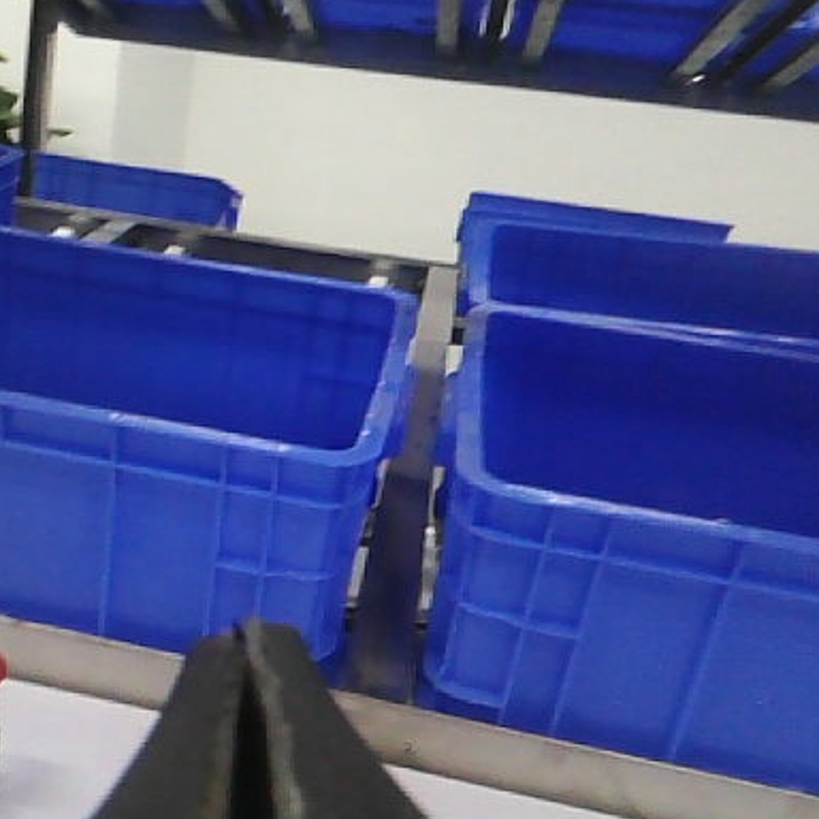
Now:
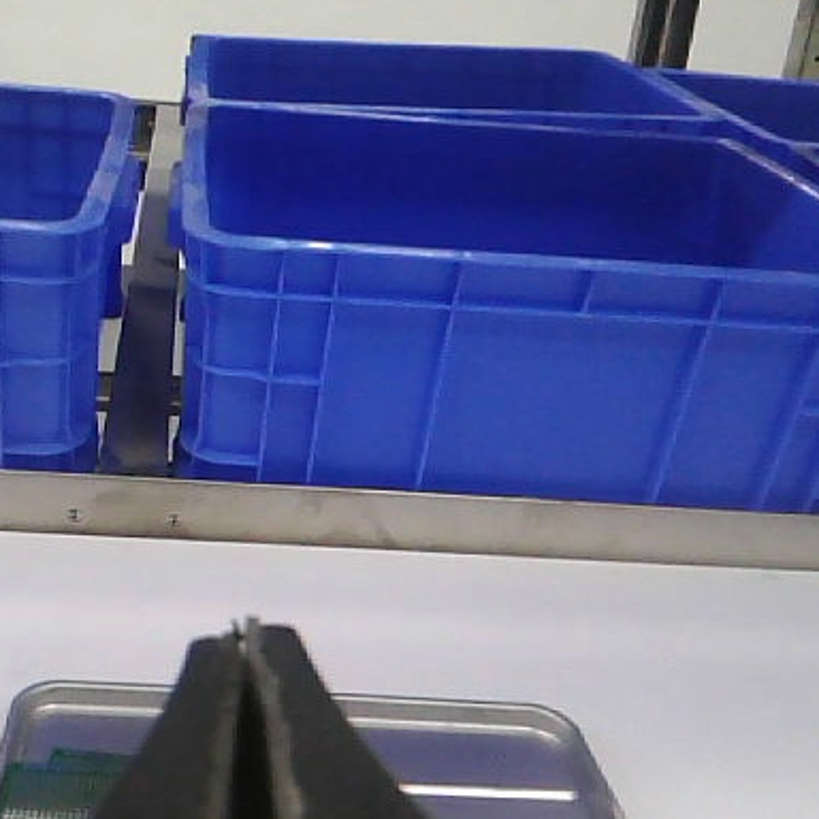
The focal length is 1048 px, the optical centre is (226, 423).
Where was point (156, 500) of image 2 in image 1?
[394, 725]
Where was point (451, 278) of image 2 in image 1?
[732, 554]
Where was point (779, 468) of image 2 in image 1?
out of view
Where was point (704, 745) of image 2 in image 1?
out of view
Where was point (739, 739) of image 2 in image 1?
out of view
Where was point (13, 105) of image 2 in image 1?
[301, 298]
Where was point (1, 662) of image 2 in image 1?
out of view
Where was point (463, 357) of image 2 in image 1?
[738, 636]
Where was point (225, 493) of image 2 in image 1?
[465, 728]
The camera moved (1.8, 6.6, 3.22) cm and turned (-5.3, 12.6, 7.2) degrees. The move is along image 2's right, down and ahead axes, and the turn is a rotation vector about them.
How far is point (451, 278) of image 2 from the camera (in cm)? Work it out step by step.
Match in image 1: (732, 554)
Lens distortion: small
Without the rotation = (732, 554) rotated by (5.3, -12.6, -7.2) degrees = (475, 405)
Shift in y = 405 - 278 = 127 px
Pixels from centre = 405 - 423 = -18 px
Depth = (focal length * move down - pixels from centre * move ahead) / shift = (1048 * 6.6 - (-18) * 3.22) / 127 = (6916.8 - (-57.96)) / 127 = 6974.76 / 127 = 54.9 cm
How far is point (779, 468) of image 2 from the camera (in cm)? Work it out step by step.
Match in image 1: out of view, so can't triangulate
Estimated depth: about 60.0 cm
